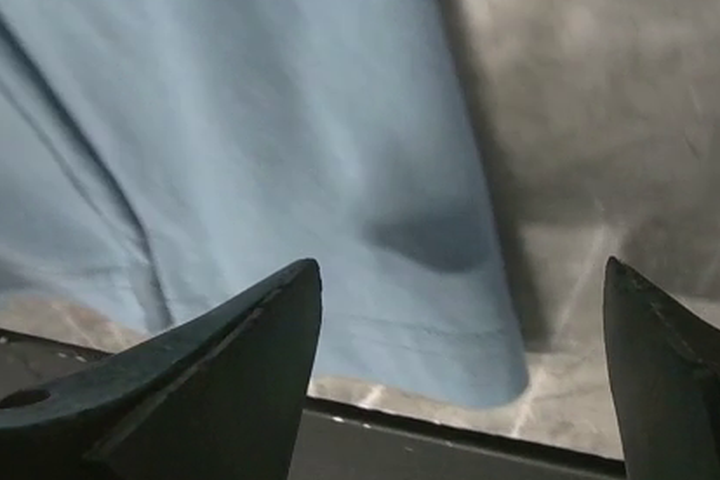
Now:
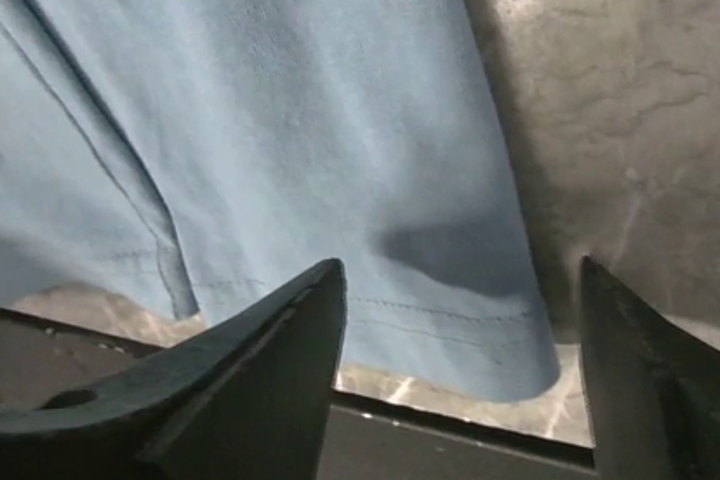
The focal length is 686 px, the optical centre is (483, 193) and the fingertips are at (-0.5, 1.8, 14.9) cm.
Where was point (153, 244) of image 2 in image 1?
[127, 260]
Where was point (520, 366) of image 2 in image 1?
[494, 375]
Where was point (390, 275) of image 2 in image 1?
[371, 294]
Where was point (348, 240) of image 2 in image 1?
[329, 261]
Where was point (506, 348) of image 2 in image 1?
[482, 360]
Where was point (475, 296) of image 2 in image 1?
[453, 314]
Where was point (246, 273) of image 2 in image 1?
[223, 289]
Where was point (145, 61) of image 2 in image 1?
[128, 92]
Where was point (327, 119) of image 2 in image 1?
[315, 153]
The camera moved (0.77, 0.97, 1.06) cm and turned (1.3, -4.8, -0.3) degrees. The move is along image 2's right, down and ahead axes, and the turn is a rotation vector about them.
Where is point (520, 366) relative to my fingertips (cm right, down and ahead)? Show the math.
In image 1: (494, 375)
Lens distortion: small
Corrected for the turn = (494, 375) rotated by (-1.3, 4.8, 0.3) degrees = (551, 393)
Disparity in x = 551 - 520 = 31 px
Pixels from centre = 551 - 483 = 68 px
Depth = (focal length × move right - pixels from centre × move ahead) / disparity = (686 × 0.77 - 68 × 1.06) / 31 = (528.22 - 72.08) / 31 = 456.14 / 31 = 14.7 cm
Right of the camera = (x - centre x) × depth / focal length = (520 - 483) × 14.7 / 686 = 0.8 cm
Down from the camera = (y - centre y) × depth / focal length = (366 - 193) × 14.7 / 686 = 3.7 cm
Offset = (right, down, depth) - fingertips = (0.8, 3.7, 14.7) - (-0.5, 1.8, 14.9) = (1.3, 1.9, -0.2) cm
Between the fingers? maybe
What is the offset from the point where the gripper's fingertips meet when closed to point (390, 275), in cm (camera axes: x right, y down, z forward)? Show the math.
In image 1: (371, 294)
Lens distortion: small
Corrected for the turn = (371, 294) rotated by (-1.3, 4.8, 0.3) degrees = (428, 308)
Disparity in x = 428 - 390 = 38 px
Pixels from centre = 428 - 483 = -55 px
Depth = (focal length × move right - pixels from centre × move ahead) / disparity = (686 × 0.77 - (-55) × 1.06) / 38 = (528.22 - (-58.3)) / 38 = 586.52 / 38 = 15.4 cm
Right of the camera = (x - centre x) × depth / focal length = (390 - 483) × 15.4 / 686 = -2.1 cm
Down from the camera = (y - centre y) × depth / focal length = (275 - 193) × 15.4 / 686 = 1.8 cm
Offset = (right, down, depth) - fingertips = (-2.1, 1.8, 15.4) - (-0.5, 1.8, 14.9) = (-1.6, 0.0, 0.5) cm
Between the fingers? yes
